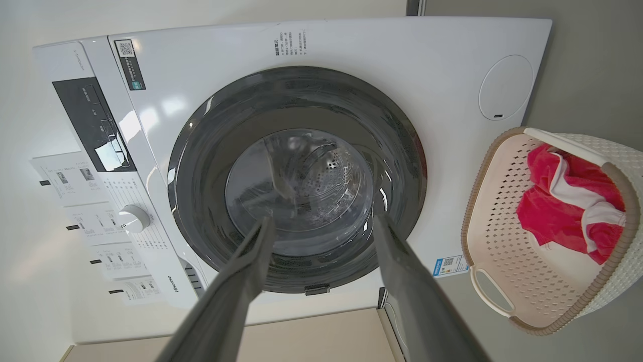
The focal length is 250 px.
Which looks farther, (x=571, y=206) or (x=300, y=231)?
(x=300, y=231)

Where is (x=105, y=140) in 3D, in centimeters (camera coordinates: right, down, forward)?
(-37.5, -10.5, 42.3)

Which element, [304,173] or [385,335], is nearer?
[304,173]

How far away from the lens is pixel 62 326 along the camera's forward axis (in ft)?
3.963

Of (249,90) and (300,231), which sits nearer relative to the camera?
(249,90)

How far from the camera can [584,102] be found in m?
0.390

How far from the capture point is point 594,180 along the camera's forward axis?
0.318 meters

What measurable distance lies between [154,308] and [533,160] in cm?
155.3

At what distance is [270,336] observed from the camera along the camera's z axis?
1.445m

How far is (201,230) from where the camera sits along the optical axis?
0.506 m

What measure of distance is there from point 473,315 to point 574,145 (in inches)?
26.57

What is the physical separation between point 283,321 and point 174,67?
1.485 meters

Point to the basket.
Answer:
[502,227]

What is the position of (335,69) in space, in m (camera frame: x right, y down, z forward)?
(0.023, -0.210, 0.397)

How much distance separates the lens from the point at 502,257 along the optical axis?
1.695 feet

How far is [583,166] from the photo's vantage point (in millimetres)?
339

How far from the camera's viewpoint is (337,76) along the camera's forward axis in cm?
38.6

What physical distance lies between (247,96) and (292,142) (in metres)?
0.135
